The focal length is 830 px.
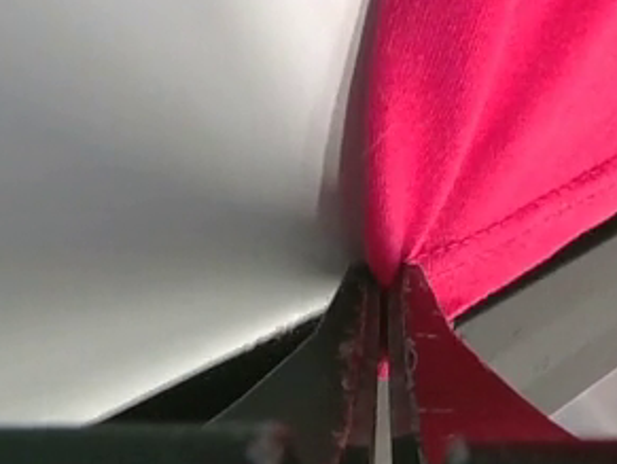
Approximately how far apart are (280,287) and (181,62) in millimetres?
58

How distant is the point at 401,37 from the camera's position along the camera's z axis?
0.117 m

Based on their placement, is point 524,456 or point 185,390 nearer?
point 524,456

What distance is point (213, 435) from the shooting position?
0.117 ft

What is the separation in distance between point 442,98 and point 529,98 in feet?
0.081

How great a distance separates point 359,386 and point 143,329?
4.6cm

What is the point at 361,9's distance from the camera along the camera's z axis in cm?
10.8

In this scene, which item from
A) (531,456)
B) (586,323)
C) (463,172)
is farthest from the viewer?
(586,323)

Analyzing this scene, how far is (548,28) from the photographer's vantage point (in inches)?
5.38

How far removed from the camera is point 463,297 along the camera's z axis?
0.563 ft

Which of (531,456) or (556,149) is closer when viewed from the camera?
(531,456)

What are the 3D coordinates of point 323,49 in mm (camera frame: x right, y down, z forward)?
(2, -24, 109)

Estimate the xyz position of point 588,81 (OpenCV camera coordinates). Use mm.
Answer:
(53, -29, 154)

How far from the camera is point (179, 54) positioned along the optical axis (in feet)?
0.310

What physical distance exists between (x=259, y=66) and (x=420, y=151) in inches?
1.56

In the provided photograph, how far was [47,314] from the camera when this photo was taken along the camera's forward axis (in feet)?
0.371

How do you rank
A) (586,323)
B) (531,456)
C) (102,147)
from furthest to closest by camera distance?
1. (586,323)
2. (102,147)
3. (531,456)

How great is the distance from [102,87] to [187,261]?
38 millimetres

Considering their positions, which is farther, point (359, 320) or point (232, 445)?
point (359, 320)

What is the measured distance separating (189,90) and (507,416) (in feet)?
0.170

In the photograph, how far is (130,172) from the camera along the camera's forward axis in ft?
0.341

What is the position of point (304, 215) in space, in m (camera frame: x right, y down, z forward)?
(-0.001, -0.003, 0.134)

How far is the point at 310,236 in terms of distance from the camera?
5.47 inches
